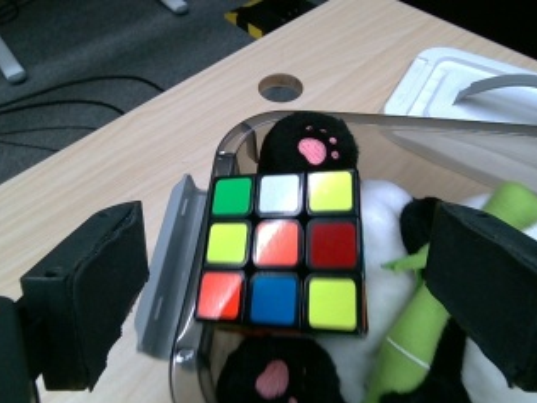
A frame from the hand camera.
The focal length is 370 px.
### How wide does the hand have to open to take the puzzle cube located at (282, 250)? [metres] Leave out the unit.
0.060

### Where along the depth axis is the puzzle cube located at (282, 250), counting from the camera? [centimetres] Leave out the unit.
14.0

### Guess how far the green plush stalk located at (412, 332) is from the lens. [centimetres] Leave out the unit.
15.2

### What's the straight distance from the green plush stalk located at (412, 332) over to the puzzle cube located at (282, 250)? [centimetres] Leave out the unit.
6.6

